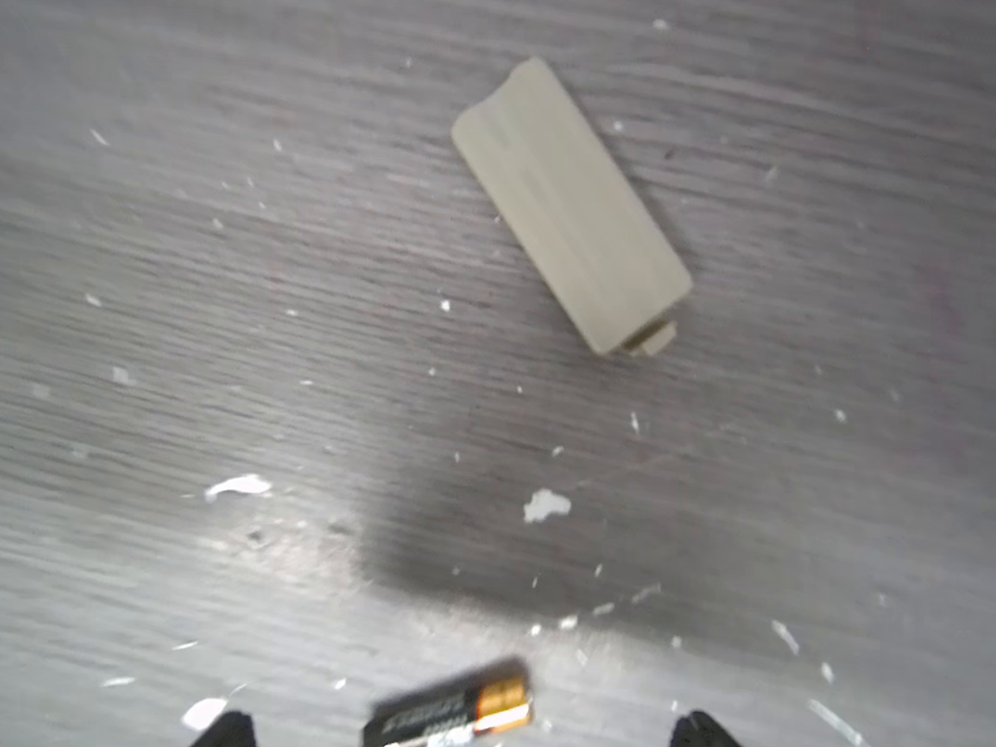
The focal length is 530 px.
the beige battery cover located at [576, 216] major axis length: 0.061 metres
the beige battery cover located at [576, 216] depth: 0.111 metres
